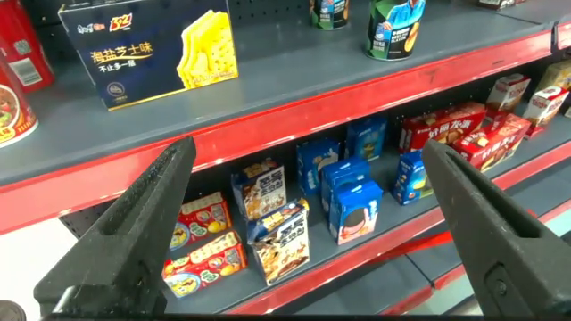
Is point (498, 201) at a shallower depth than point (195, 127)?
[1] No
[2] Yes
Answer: [2]
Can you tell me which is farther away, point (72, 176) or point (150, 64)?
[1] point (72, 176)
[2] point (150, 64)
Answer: [2]
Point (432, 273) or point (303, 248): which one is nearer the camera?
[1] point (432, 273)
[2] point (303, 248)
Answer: [2]
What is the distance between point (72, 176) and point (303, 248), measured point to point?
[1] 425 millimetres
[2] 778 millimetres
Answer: [1]
